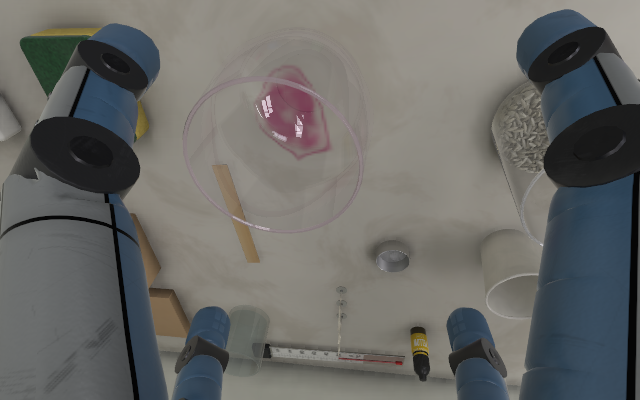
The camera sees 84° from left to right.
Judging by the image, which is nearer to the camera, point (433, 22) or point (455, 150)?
point (433, 22)

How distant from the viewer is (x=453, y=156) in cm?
33.1

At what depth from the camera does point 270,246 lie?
0.44 meters

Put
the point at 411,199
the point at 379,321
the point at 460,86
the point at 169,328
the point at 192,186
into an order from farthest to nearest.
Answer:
the point at 169,328 → the point at 379,321 → the point at 192,186 → the point at 411,199 → the point at 460,86

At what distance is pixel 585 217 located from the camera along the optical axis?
0.05 metres

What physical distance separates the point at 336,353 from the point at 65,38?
52.5cm

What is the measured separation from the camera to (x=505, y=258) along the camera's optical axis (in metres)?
0.34

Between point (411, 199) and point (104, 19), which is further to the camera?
point (411, 199)

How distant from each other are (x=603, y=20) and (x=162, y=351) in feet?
2.46

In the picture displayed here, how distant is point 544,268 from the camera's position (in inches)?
2.13

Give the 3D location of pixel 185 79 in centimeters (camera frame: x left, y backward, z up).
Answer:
(12.0, -31.5, 10.7)

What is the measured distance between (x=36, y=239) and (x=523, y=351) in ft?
2.00

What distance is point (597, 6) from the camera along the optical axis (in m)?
0.24

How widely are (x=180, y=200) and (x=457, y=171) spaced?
11.87 inches

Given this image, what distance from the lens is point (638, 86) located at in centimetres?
6.5

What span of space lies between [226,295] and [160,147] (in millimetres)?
246

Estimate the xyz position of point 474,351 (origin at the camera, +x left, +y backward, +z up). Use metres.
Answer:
(-0.062, -0.143, -0.061)

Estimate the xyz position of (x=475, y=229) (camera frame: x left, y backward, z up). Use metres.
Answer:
(-0.168, -0.382, -0.032)

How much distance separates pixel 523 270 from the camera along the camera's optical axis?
0.32 meters

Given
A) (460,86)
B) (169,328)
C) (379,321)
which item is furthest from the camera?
(169,328)

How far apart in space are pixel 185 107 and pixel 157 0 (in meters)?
0.09

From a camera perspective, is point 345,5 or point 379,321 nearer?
point 345,5

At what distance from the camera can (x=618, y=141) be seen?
0.06m
